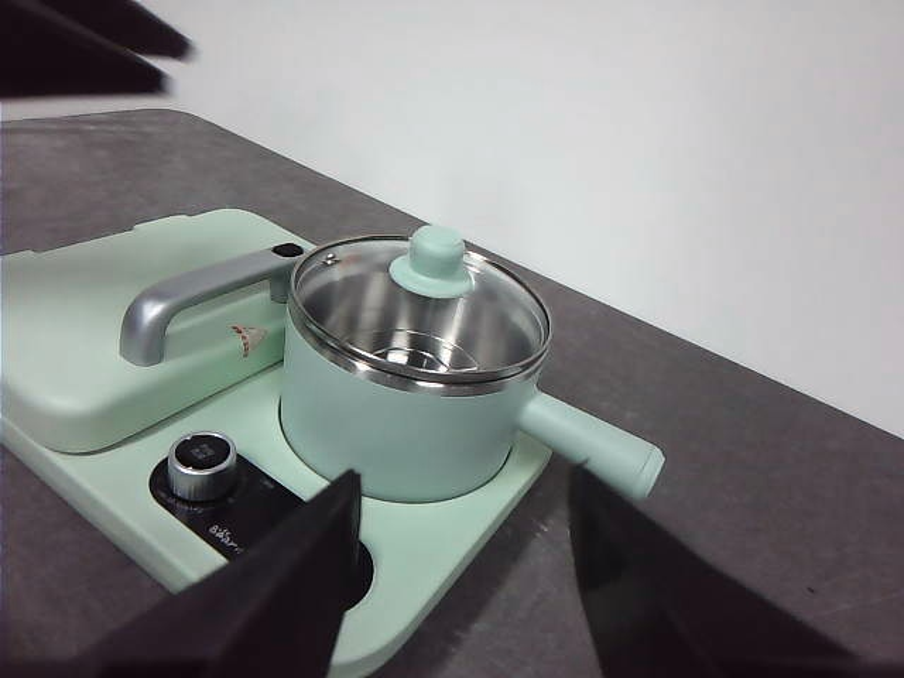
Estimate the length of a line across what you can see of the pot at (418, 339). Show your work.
Physical span: about 15.1 cm
Endpoints: (467, 252), (472, 489)
Span in pixels = sqrt((472 - 467)^2 + (489 - 252)^2) = 237 px
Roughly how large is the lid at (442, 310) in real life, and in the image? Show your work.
Physical span: about 15.2 cm
Endpoints: (293, 292), (549, 324)
Span in pixels = sqrt((549 - 293)^2 + (324 - 292)^2) = 258 px
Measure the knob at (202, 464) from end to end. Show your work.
Physical span: about 3.6 cm
Endpoints: (202, 432), (202, 500)
Span in pixels = 500 - 432 = 68 px
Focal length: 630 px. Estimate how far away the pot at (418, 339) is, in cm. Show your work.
Depth = focal length * physical span / span in pixels = 630 * 15.1 / 237 = 40.1 cm
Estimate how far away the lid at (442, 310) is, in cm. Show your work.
Depth = focal length * physical span / span in pixels = 630 * 15.2 / 258 = 37.1 cm
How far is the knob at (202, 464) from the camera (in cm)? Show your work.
Depth = focal length * physical span / span in pixels = 630 * 3.6 / 68 = 33.4 cm
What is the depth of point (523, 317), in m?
0.402
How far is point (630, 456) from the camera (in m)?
0.341
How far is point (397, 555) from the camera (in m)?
0.331
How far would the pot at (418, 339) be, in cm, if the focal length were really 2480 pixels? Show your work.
Depth = focal length * physical span / span in pixels = 2480 * 15.1 / 237 = 158.0 cm
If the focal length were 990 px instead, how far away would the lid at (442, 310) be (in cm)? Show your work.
Depth = focal length * physical span / span in pixels = 990 * 15.2 / 258 = 58.3 cm
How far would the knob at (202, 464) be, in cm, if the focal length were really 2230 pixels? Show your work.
Depth = focal length * physical span / span in pixels = 2230 * 3.6 / 68 = 118.1 cm
